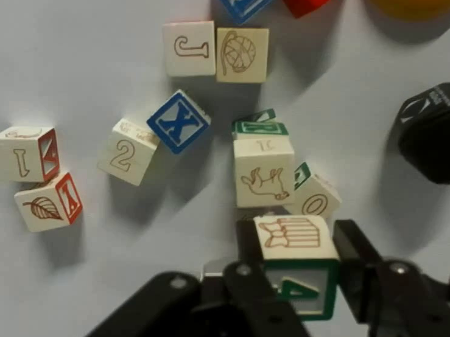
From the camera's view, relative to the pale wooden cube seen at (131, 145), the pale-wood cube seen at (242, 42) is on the right.
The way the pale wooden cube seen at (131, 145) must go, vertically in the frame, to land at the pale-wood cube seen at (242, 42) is up.
